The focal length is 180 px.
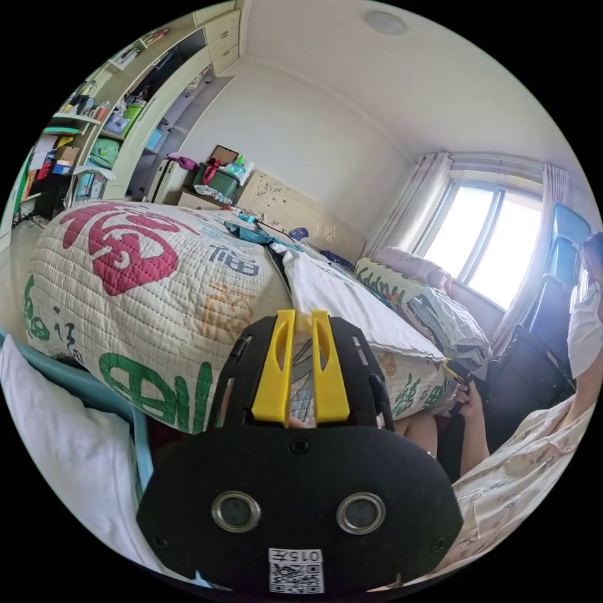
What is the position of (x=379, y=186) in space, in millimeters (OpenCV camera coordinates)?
(2184, -3458, 4093)

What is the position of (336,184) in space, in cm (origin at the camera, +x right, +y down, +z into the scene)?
(88.2, -321.7, 394.2)

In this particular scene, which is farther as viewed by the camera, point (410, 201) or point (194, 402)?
point (410, 201)

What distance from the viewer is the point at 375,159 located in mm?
3667

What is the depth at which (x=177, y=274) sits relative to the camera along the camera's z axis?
0.279 m

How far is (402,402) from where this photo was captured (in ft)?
2.096

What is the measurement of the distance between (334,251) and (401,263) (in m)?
2.326

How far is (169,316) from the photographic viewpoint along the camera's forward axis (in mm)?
247

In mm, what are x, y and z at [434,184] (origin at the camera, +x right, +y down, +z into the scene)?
(3227, -3040, 2982)

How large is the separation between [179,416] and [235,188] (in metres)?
4.363

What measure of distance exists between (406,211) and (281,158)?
11.047 feet

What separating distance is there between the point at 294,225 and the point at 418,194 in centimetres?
331.7

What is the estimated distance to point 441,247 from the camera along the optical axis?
10.620 feet

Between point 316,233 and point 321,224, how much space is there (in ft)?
0.873

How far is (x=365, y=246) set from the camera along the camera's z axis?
15.436 feet

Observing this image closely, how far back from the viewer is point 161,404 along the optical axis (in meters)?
0.237

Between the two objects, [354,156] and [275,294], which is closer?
[275,294]

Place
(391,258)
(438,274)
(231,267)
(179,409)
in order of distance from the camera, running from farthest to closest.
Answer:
(391,258) → (438,274) → (231,267) → (179,409)

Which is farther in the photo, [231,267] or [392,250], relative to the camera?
[392,250]

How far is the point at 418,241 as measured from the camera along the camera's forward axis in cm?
370.0

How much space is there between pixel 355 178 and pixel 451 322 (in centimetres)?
457.6

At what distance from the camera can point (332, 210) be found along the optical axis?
14.026 ft

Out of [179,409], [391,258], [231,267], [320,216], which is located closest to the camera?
[179,409]
